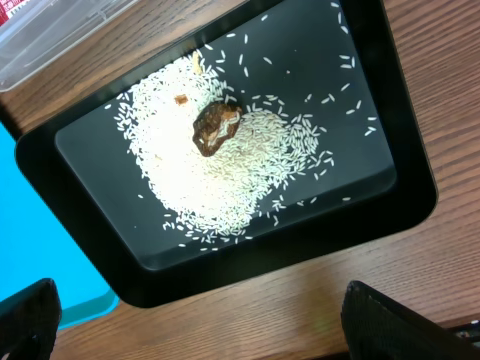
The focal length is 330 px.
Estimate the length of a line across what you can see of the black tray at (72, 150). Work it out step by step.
Actual span ≈ 27.1 cm
Edges: (46, 201), (406, 91)
Span in pixels = √((406 - 46)² + (201 - 91)²) = 376 px
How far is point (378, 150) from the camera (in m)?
0.247
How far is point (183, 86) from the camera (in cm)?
24.5
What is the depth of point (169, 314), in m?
0.360
